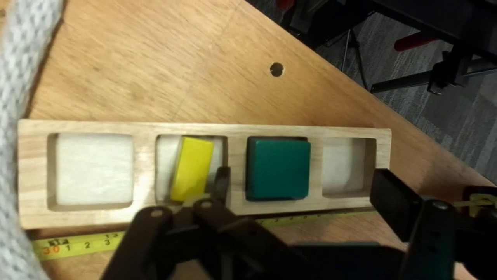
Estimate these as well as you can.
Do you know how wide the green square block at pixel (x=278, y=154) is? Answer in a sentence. Width-wise, the green square block at pixel (x=278, y=154) comes in at 1.4 inches.
